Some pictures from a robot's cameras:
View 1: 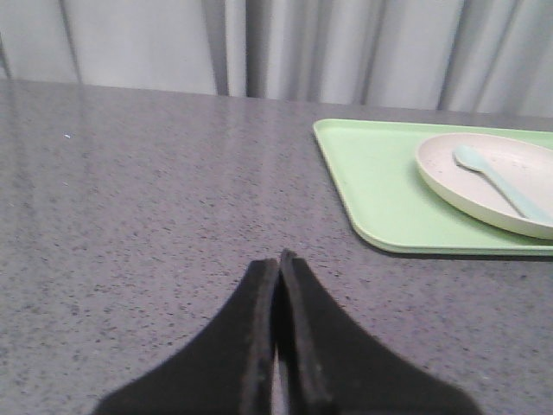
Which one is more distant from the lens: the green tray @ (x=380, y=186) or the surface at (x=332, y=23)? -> The surface at (x=332, y=23)
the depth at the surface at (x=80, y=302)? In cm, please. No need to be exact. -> Around 27 cm
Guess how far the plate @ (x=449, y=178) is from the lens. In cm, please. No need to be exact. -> Around 46 cm
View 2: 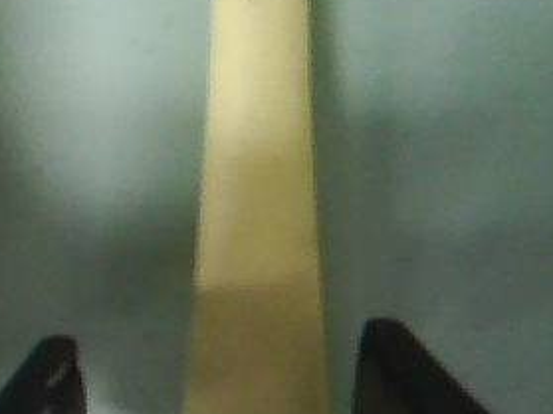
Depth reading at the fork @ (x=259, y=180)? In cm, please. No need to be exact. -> Around 13 cm
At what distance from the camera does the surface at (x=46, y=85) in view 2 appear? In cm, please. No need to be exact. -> Around 13 cm
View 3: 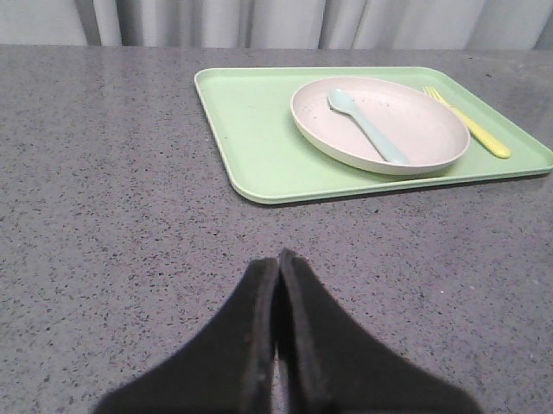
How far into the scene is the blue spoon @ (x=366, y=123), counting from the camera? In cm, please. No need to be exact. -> Around 49 cm
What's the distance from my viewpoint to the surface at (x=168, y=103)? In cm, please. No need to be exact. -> Around 49 cm
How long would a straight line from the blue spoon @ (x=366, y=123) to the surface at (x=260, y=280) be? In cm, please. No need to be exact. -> Around 41 cm
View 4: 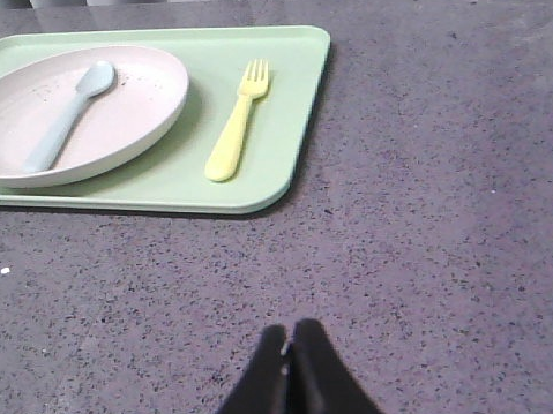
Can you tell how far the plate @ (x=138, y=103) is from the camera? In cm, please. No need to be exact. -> Around 50 cm
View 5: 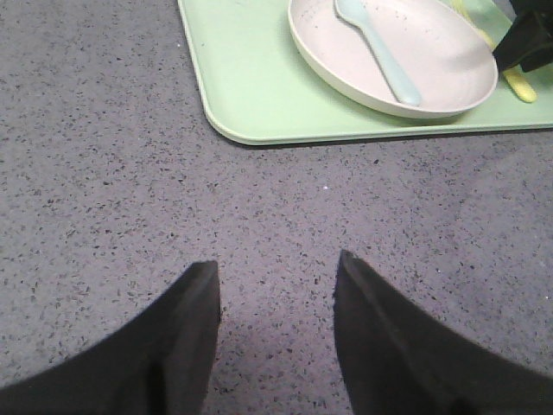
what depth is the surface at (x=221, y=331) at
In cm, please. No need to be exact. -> Around 23 cm
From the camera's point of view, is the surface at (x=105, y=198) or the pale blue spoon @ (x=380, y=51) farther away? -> The pale blue spoon @ (x=380, y=51)
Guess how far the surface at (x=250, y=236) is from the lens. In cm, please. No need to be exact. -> Around 26 cm
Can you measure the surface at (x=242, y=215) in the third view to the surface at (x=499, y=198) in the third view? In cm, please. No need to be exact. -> Around 26 cm
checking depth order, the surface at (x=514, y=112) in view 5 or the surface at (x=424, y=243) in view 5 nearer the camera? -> The surface at (x=424, y=243) in view 5
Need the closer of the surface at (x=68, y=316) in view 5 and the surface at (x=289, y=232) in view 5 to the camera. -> The surface at (x=68, y=316) in view 5
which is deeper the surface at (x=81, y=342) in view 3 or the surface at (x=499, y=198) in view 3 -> The surface at (x=499, y=198) in view 3
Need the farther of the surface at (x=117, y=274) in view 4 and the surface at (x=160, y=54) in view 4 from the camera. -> The surface at (x=160, y=54) in view 4
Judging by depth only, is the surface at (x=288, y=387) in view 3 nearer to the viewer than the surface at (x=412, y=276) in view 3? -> Yep
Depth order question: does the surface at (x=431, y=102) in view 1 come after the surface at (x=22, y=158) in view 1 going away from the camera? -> Yep
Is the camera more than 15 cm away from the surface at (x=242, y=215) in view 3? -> Yep
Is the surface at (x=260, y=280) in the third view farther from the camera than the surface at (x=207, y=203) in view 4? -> Nope
